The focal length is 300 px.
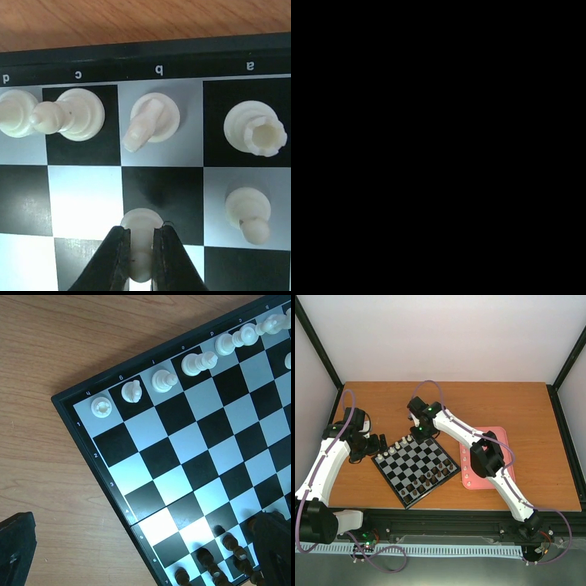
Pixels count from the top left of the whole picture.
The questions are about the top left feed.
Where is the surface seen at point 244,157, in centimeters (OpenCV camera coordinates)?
(3.6, 0.4, 11.0)

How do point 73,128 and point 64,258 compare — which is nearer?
point 73,128

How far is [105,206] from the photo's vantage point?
0.122m

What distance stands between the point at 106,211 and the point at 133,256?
0.034 m

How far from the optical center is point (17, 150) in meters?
0.125

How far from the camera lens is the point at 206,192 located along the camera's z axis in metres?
0.114

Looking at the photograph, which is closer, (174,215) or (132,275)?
(132,275)

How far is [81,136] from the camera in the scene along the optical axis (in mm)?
112

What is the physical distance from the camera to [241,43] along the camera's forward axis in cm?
10.4

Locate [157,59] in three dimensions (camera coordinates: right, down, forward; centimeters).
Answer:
(0.5, -3.1, 10.9)

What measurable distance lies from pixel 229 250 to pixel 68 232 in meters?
0.066

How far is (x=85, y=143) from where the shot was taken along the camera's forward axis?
0.392ft

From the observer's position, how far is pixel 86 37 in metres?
0.130

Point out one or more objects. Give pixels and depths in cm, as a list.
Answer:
- rook (254,130): 8.1 cm
- cream pawn (141,222): 9.8 cm
- standing pawn (246,209): 10.2 cm

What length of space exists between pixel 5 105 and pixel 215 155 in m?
0.079

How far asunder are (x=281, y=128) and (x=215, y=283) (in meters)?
0.071

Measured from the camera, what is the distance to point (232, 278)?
11.8 cm
